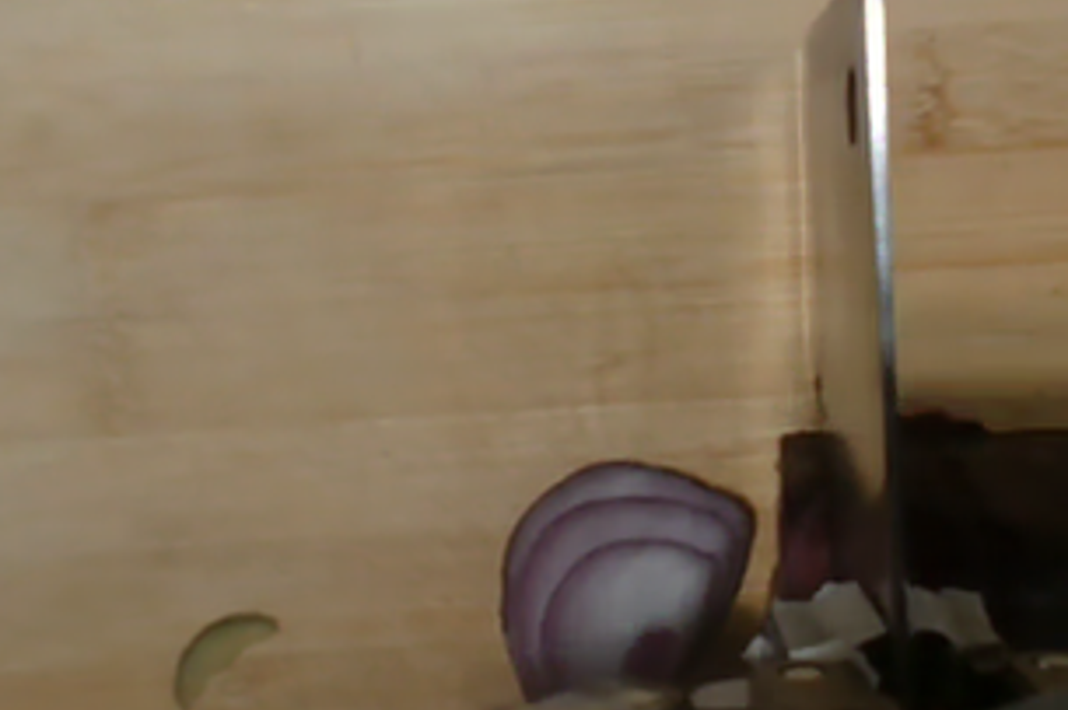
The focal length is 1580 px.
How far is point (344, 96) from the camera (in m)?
0.266
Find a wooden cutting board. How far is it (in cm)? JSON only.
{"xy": [253, 253], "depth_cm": 26.9}
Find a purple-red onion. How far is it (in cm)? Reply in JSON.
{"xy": [628, 547], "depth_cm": 25.7}
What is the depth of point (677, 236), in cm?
26.8
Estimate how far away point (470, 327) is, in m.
0.269
